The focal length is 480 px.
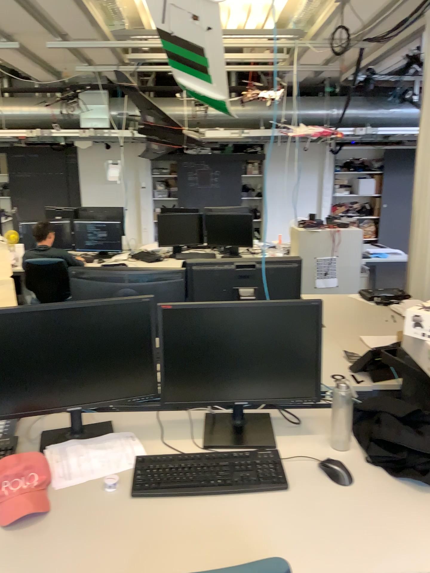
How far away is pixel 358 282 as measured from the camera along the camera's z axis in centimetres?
459

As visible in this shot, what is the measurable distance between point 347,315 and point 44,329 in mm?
2050

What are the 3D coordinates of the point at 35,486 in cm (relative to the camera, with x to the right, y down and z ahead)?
(-49, 57, 132)

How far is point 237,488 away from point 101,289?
1.21 m

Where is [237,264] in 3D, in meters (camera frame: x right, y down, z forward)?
(0.11, -0.08, 2.23)

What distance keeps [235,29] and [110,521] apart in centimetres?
406

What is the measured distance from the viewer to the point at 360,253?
4672mm

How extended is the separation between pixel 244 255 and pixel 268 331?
2.57ft

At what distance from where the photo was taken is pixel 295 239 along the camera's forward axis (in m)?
4.61

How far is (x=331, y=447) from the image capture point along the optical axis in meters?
1.58

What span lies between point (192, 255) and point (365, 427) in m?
1.15

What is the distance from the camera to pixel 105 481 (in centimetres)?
140

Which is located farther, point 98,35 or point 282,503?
point 98,35

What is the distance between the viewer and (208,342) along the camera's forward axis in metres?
1.60

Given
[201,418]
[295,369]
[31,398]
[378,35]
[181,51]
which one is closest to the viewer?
[31,398]

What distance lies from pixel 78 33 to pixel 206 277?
3.03 m

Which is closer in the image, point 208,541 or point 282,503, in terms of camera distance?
point 208,541

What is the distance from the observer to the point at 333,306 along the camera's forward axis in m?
3.22

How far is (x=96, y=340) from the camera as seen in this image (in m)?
1.54

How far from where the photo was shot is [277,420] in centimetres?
176

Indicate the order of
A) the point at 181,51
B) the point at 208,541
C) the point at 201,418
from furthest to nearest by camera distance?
the point at 181,51 > the point at 201,418 > the point at 208,541

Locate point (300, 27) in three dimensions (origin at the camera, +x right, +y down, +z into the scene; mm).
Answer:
(768, -2265, 4258)
